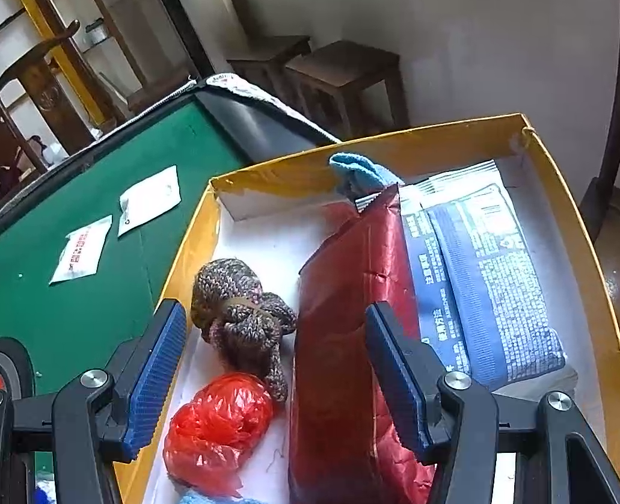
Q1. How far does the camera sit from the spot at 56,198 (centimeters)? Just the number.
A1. 47.3

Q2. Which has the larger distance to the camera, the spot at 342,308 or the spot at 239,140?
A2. spot at 239,140

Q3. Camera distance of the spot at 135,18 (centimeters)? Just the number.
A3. 164.4

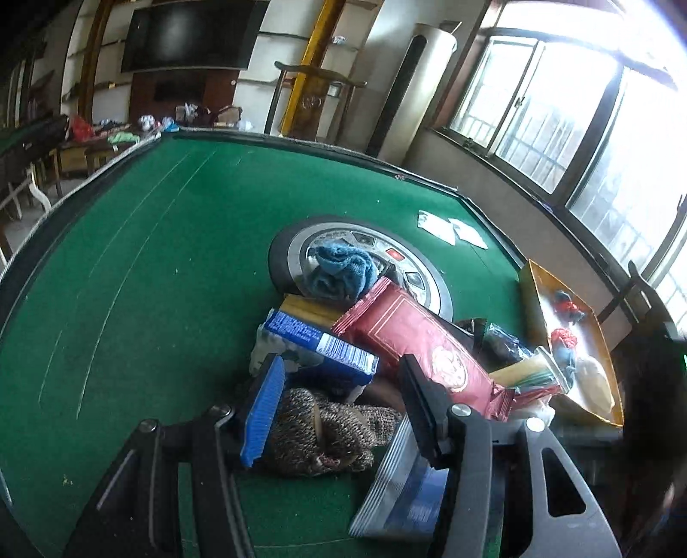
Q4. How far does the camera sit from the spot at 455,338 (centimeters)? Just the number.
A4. 20.4

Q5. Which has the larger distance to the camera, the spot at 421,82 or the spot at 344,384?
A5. spot at 421,82

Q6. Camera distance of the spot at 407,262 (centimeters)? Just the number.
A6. 34.2

